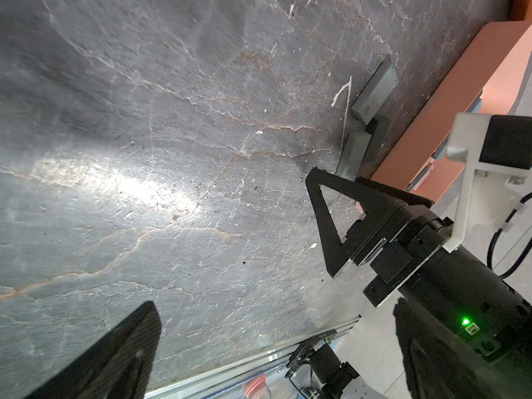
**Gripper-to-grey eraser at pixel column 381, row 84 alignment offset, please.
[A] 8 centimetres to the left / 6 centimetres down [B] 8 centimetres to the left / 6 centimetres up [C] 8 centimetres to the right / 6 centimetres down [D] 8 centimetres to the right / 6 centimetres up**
D

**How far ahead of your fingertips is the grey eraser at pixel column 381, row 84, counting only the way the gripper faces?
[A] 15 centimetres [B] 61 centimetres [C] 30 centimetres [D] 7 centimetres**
A

